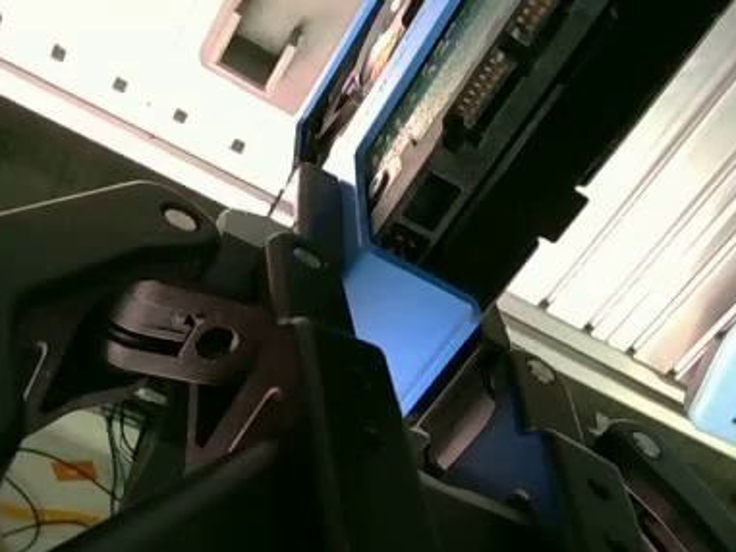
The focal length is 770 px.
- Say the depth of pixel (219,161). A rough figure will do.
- 49 cm
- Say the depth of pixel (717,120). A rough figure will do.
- 48 cm
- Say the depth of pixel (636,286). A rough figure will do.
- 54 cm
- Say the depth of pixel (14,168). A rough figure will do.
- 131 cm
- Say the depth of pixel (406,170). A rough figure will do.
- 13 cm
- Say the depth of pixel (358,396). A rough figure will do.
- 9 cm
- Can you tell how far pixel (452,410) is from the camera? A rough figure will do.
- 13 cm
